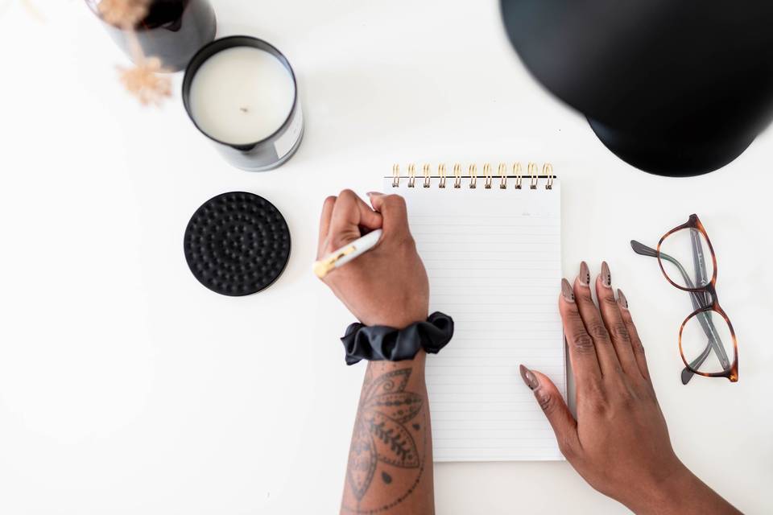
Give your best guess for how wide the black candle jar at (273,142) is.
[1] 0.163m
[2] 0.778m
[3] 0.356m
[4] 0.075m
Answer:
[4]
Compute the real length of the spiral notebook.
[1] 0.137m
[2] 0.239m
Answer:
[2]
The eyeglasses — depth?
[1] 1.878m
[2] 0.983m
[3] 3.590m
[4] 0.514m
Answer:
[4]
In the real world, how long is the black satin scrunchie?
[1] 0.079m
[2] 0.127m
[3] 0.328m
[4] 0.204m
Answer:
[1]
